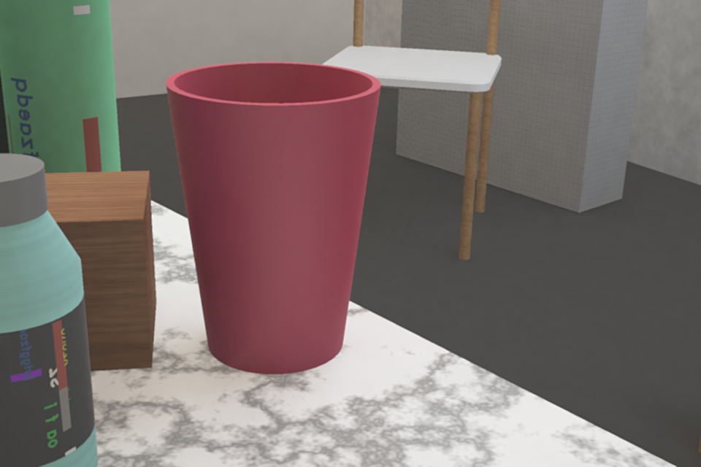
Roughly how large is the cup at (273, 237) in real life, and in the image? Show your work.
Physical size ≈ 12.8 cm
Edge pixels: (273, 62), (273, 373)
Apparent size = 373 − 62 = 311 px
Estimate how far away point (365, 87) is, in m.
0.365
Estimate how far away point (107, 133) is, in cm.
45.9
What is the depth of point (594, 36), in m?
2.573
